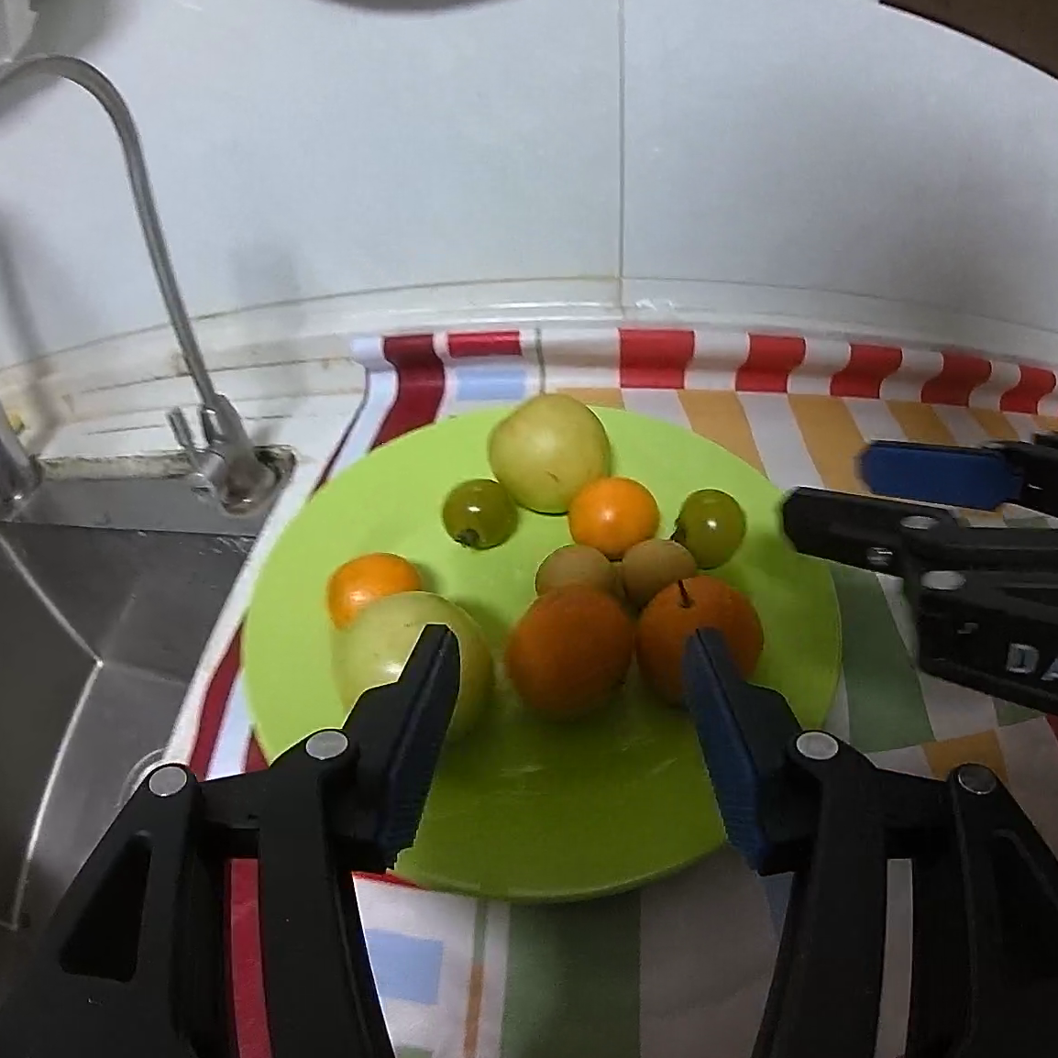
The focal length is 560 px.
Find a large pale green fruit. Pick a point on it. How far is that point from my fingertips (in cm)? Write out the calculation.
Where the fingertips would meet: pixel (570, 642), depth ~ 13.1 cm
Large pale green fruit: pixel (549, 452), depth ~ 22.1 cm
Forward = object depth - fingertip depth = 22.1 - 13.1 = 9.0 cm
Right of the fingertips ~ -0.8 cm
Down from the fingertips ~ -5.2 cm
Total distance = sqrt(forward**2 + right**2 + down**2) = sqrt(9.0**2 + (-0.8)**2 + (-5.2)**2) = 10.4 cm
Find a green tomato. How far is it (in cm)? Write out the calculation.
Position in the image: (710, 525)
Opposite edges: (685, 502), (735, 552)
Span in the image = sqrt((735 - 685)**2 + (552 - 502)**2) = 71 px
True span ~ 2.6 cm
Distance = focal length * true span / span in the image = 560 * 2.6 / 71 = 20.5 cm
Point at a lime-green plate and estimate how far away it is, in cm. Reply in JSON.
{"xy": [541, 826], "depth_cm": 14.0}
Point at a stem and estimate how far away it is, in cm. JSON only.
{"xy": [685, 597], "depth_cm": 16.6}
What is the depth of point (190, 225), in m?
0.27
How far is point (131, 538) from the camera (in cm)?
27.0
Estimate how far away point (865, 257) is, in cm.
28.5
